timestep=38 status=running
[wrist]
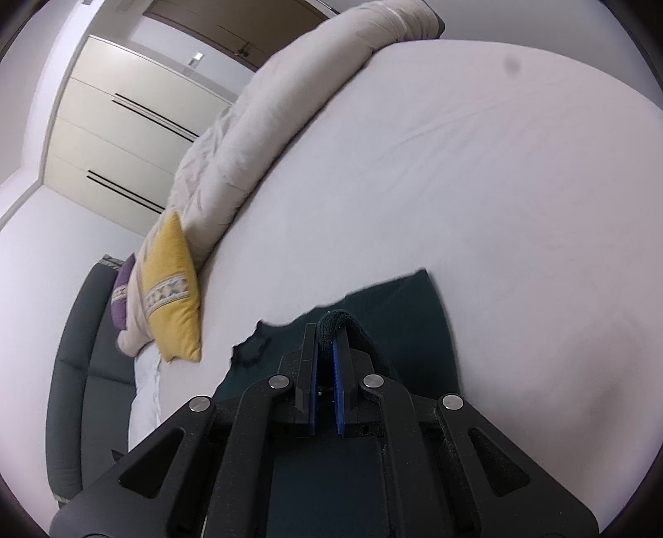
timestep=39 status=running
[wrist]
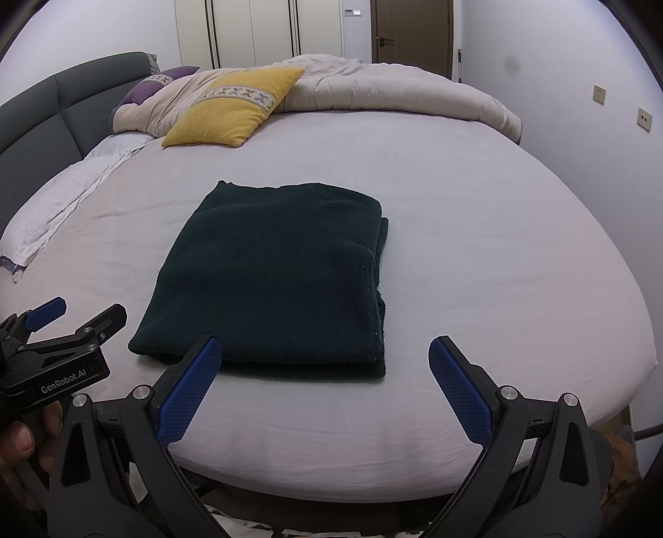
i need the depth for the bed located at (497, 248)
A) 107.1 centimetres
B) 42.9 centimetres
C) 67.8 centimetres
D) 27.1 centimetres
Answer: D
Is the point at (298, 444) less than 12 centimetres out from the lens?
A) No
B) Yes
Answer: A
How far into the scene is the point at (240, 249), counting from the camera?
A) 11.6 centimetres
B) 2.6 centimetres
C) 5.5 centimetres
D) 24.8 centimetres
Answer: D
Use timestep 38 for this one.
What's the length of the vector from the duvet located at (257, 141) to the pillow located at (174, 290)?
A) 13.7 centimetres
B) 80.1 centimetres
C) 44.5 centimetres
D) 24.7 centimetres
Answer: C
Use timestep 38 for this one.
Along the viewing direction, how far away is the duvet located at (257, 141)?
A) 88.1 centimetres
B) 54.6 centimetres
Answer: B
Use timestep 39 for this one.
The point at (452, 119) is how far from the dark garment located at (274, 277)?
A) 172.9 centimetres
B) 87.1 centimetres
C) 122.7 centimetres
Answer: B
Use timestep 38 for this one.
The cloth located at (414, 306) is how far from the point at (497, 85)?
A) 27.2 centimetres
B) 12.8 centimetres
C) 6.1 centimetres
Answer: A
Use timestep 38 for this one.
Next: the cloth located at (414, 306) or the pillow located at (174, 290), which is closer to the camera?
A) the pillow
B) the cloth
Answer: B
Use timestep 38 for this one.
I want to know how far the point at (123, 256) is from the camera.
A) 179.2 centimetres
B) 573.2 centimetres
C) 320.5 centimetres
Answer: A
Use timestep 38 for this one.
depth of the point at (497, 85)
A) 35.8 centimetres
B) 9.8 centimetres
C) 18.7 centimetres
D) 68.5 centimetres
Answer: C
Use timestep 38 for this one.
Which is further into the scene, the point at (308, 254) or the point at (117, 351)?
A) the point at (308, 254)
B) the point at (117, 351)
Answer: B
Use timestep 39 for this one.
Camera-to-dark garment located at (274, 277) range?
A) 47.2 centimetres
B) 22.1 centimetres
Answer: B
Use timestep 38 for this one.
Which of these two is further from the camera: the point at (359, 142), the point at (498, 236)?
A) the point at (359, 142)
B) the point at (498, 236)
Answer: A
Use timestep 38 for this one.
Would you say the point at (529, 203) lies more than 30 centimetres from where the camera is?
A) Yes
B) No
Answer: B
